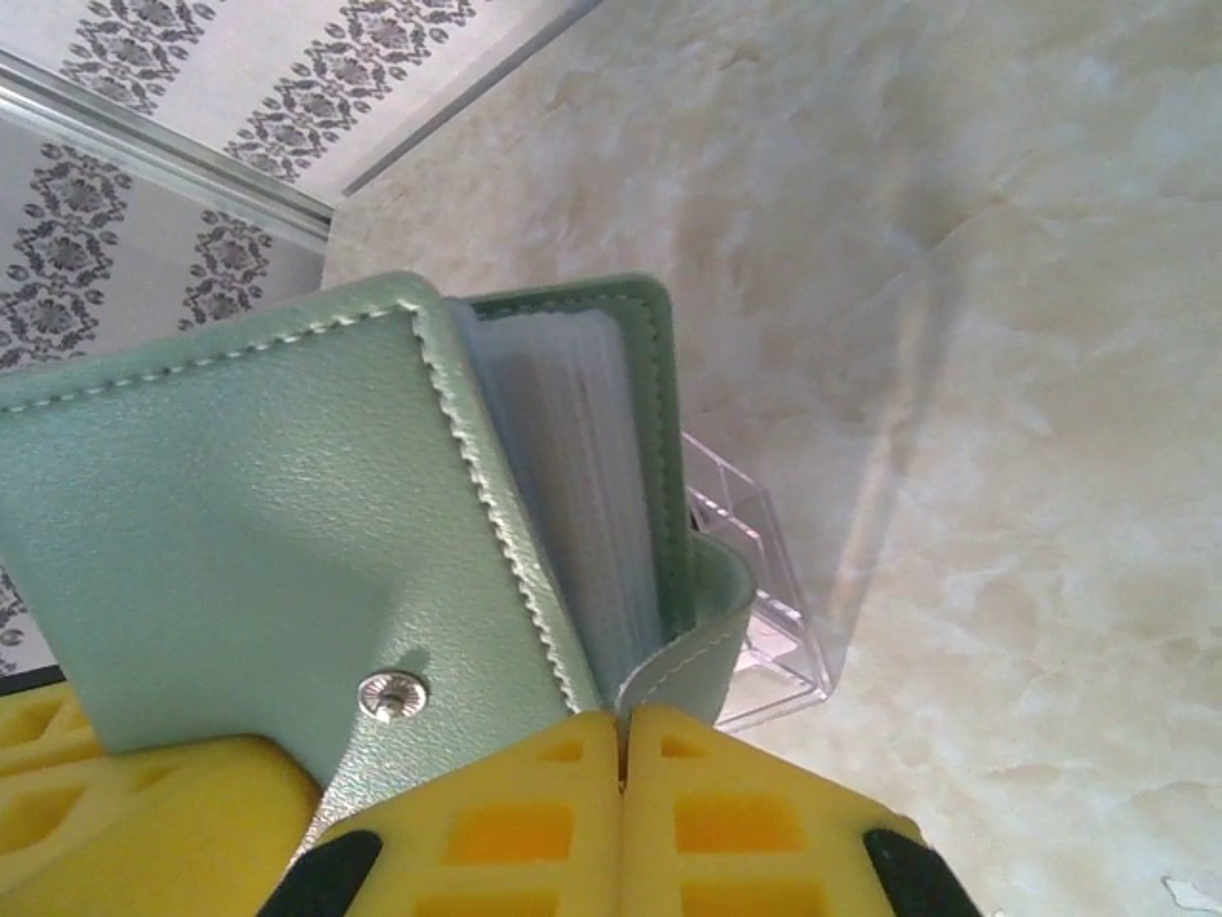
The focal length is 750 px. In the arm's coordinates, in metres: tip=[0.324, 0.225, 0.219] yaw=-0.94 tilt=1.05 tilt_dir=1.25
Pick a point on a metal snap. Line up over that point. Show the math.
Metal snap: at (396, 698)
Going straight down, the gripper lands at: (1083, 730)
Offset right in the picture ≈ -0.019 m
Offset up in the picture ≈ 0.006 m
Picture right, in the arm's axes = (cos(yaw), sin(yaw)) = (cos(-0.94), sin(-0.94)) = (0.590, -0.808)
Picture up, in the arm's axes = (-sin(yaw), cos(yaw)) = (0.808, 0.590)
Move = offset right × picture right + offset up × picture up = -0.019 × (0.590, -0.808) + 0.006 × (0.808, 0.590) = (-0.006, 0.019) m
New position = tip + move = (0.324, 0.225) + (-0.006, 0.019) = (0.318, 0.244) m
Distance to move = √((-0.006)² + 0.019²) = 0.01992 m
Lined up already (within 0.02 m)? 0.01992 < 0.02, so yes
